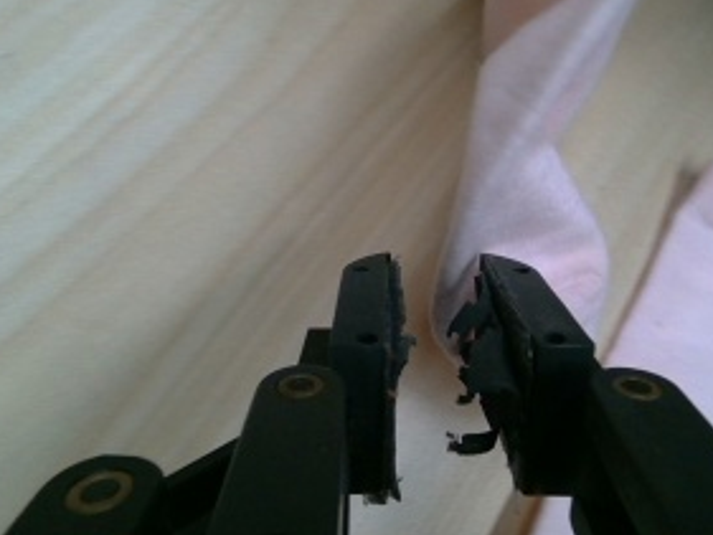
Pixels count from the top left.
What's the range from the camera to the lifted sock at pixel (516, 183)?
5.0 inches.

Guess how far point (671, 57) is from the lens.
7.2 inches.

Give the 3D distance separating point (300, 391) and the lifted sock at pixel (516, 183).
3.2 inches.

